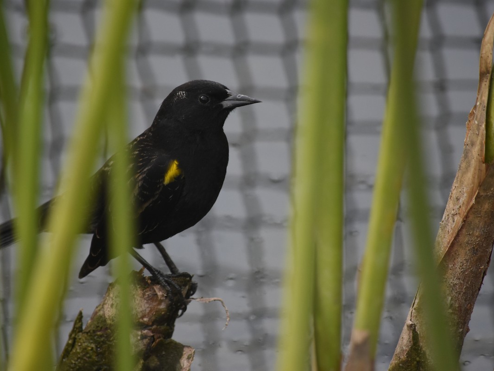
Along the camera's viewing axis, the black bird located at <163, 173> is 0.45 metres out.
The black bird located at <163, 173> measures 0.05 metres across.
